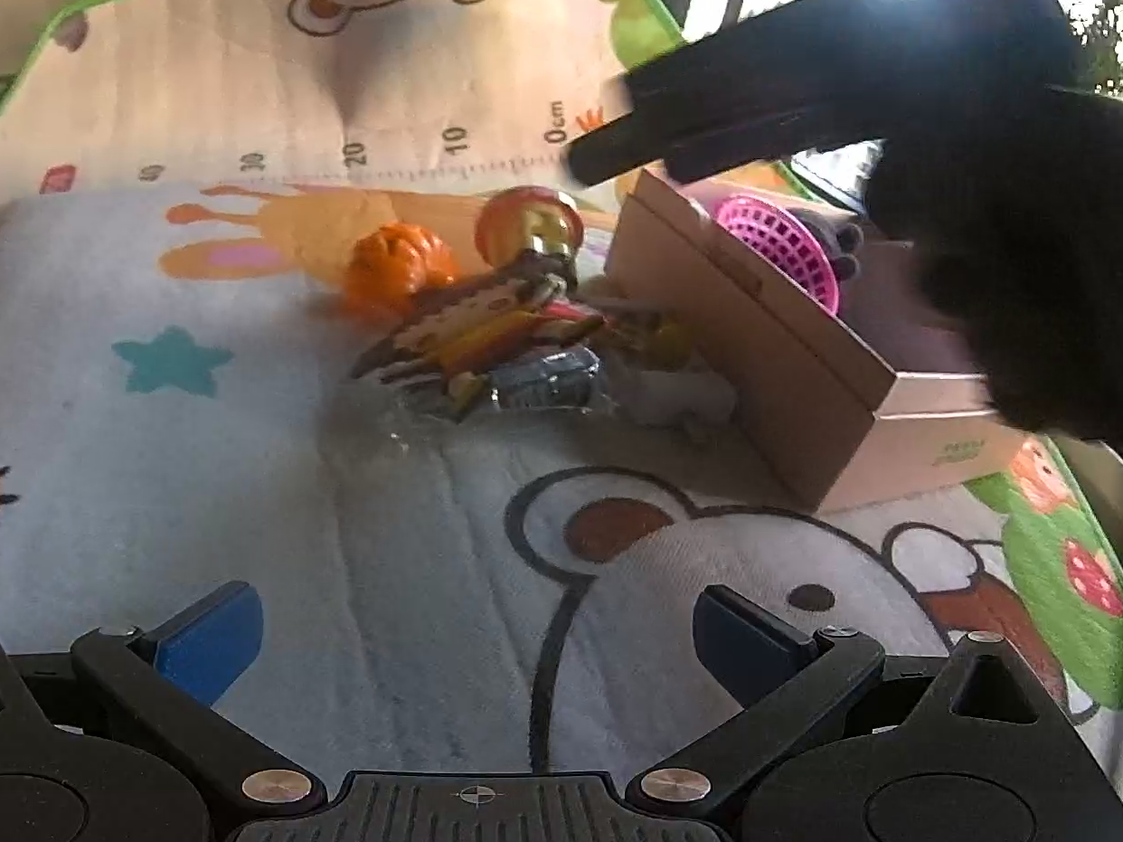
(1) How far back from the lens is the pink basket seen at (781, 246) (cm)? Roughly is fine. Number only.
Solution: 33
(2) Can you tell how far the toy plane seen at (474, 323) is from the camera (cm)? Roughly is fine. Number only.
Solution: 23
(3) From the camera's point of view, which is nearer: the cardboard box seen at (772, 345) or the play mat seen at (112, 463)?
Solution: play mat
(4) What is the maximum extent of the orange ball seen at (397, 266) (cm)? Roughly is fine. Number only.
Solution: 5
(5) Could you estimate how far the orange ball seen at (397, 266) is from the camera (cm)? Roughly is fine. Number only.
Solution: 28
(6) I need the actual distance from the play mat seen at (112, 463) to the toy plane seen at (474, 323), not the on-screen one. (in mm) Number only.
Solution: 128
